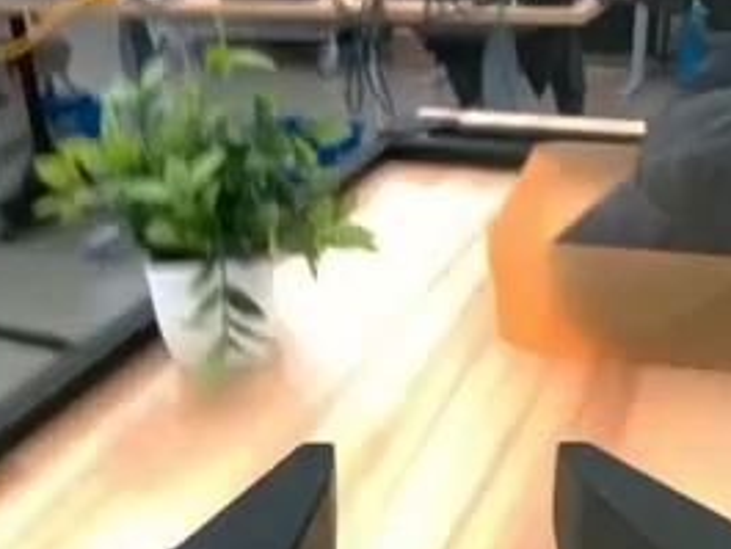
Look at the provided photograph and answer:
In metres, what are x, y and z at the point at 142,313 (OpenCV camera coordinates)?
(-0.133, 0.023, 0.532)

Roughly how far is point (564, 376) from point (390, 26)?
1.80m

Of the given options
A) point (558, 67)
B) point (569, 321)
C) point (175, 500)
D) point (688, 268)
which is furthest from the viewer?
point (558, 67)

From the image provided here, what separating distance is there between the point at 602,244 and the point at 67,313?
2.29 m

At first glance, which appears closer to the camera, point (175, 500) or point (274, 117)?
point (175, 500)

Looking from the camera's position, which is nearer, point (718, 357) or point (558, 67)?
point (718, 357)

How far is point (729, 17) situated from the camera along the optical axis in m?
0.52

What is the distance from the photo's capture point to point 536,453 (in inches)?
16.32

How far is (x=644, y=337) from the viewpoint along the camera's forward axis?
480 millimetres

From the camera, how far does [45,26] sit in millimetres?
2726

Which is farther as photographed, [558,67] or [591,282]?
[558,67]

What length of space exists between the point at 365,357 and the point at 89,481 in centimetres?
16.7

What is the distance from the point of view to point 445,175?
792 millimetres

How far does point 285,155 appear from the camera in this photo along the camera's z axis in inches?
18.80

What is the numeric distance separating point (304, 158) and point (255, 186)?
3.2 cm

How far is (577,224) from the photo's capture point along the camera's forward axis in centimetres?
51.1

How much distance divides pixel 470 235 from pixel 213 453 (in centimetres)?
30.2

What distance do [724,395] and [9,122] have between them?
118.35 inches

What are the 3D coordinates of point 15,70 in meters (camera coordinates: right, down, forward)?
(-1.176, -0.683, 3.045)

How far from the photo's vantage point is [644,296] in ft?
1.54

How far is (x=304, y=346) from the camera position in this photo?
1.719ft

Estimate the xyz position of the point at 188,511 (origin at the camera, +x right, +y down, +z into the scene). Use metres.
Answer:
(-0.078, 0.105, 0.389)

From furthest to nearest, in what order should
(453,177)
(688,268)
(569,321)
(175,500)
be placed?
(453,177) > (569,321) > (688,268) > (175,500)
